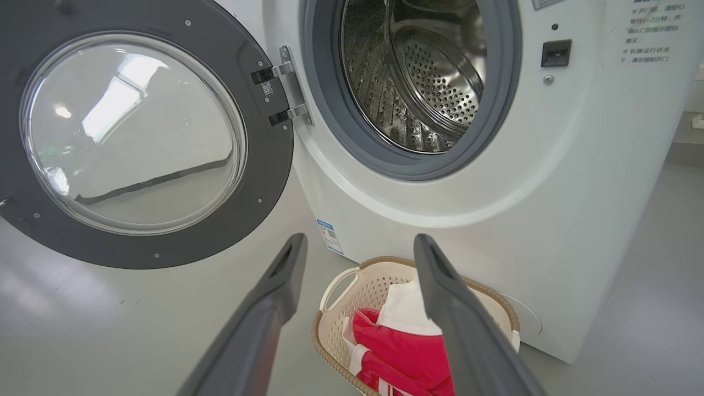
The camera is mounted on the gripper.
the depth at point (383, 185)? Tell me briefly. From the lens, point (383, 185) is about 51.1 centimeters away.
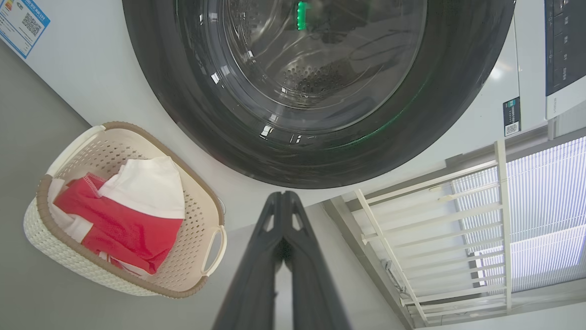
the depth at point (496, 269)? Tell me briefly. From the lens, point (496, 269) is about 193.7 centimeters away.
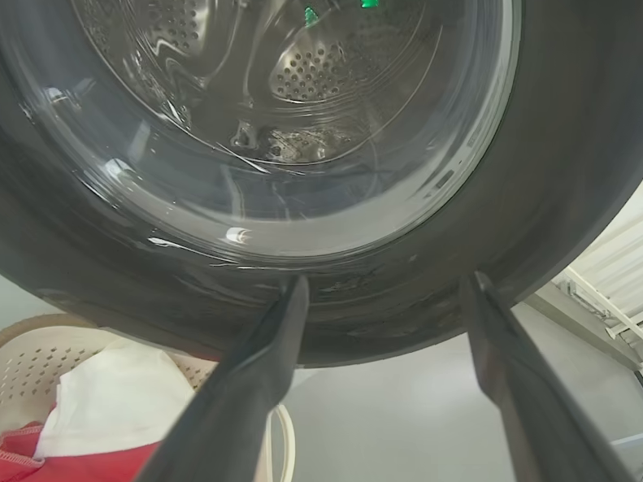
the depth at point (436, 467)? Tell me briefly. From the lens, point (436, 467) is about 90.0 centimeters away.
